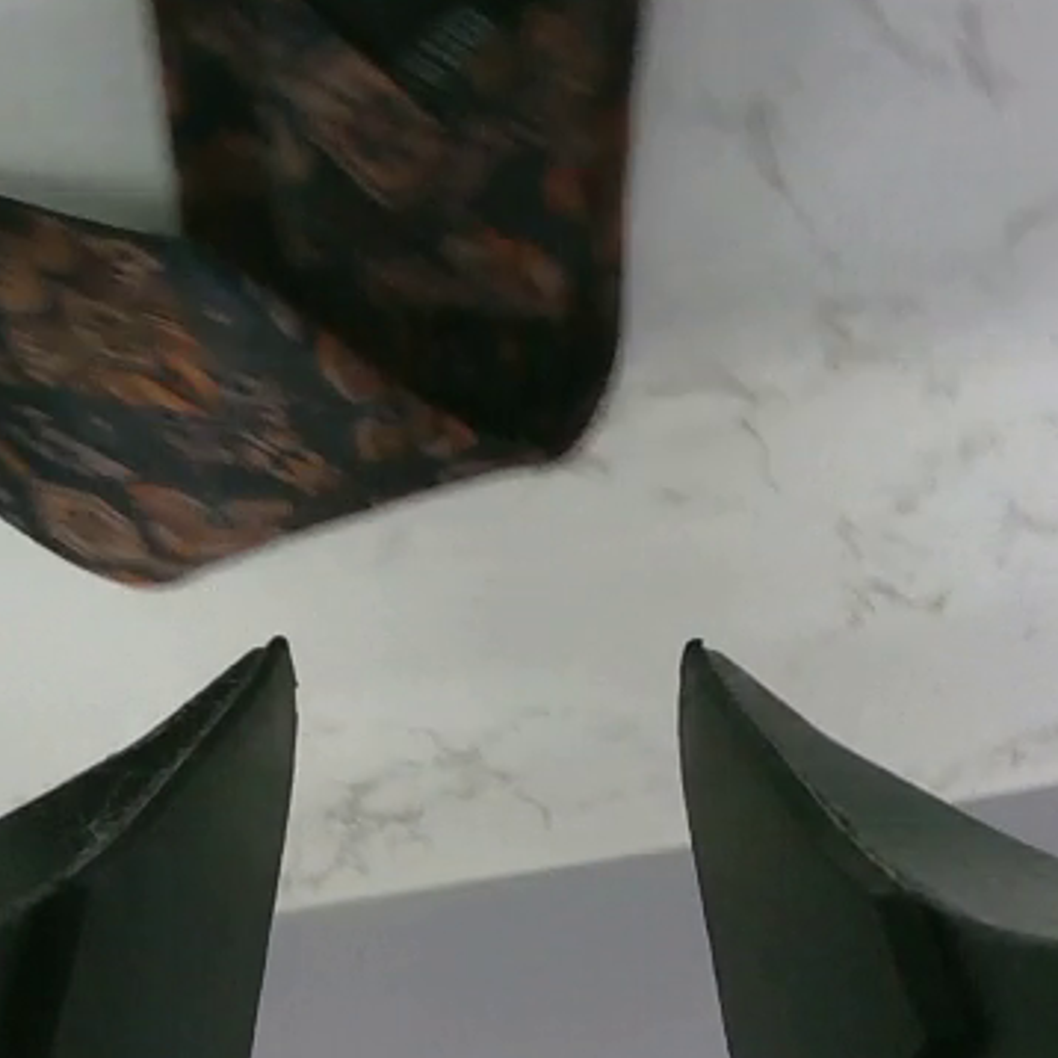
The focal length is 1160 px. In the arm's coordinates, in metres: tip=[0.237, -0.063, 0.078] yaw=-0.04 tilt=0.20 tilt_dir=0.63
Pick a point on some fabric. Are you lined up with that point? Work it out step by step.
Fabric: pixel (373, 323)
Spot straight below the gripper: (427, 409)
Offset right in the image ≈ -0.008 m
Offset up in the image ≈ 0.017 m
Image right, in the arm's axes = (cos(yaw), sin(yaw)) = (cos(-0.04), sin(-0.04)) = (0.999, -0.040)
Image up, in the arm's axes = (-sin(yaw), cos(yaw)) = (0.040, 0.999)
Move = offset right * image right + offset up * image up = -0.008 * (0.999, -0.040) + 0.017 * (0.040, 0.999) = (-0.007, 0.017) m
Goal = tip + move = (0.237, -0.063) + (-0.007, 0.017) = (0.230, -0.046) m
Length of the move = sqrt((-0.007)^2 + 0.017^2) = 0.018 m
Lined up (within 0.02 m)? 0.018 < 0.02, so yes
